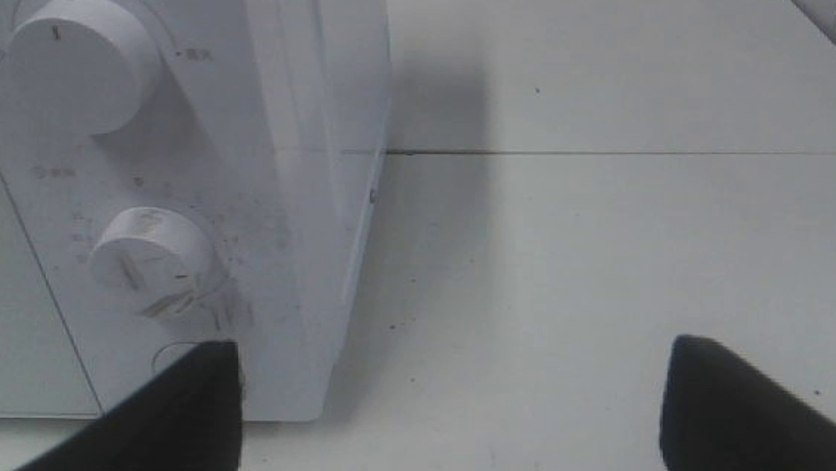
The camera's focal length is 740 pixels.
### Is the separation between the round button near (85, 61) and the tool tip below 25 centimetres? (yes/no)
yes

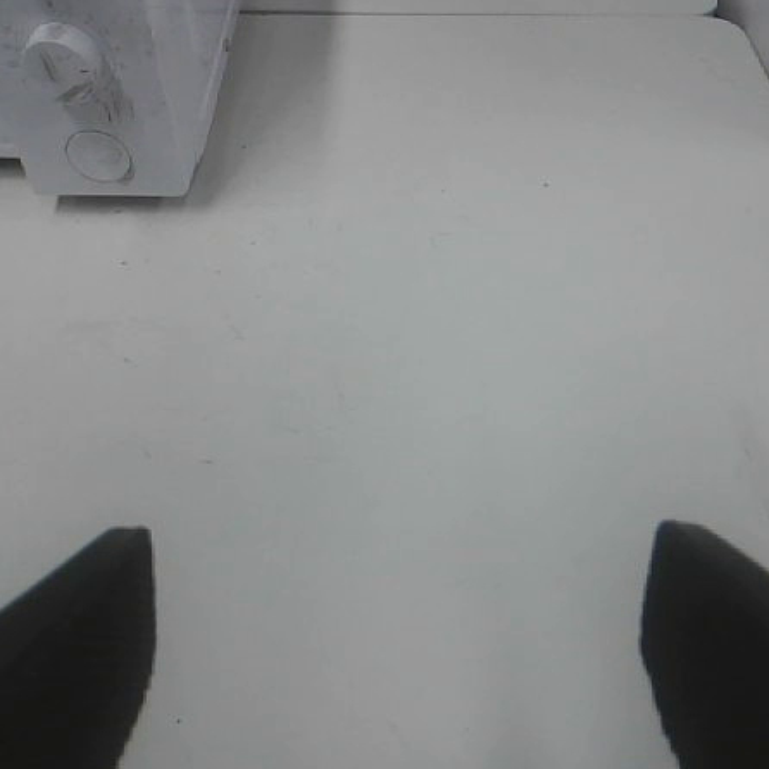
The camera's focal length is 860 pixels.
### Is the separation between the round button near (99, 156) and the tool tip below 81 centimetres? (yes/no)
yes

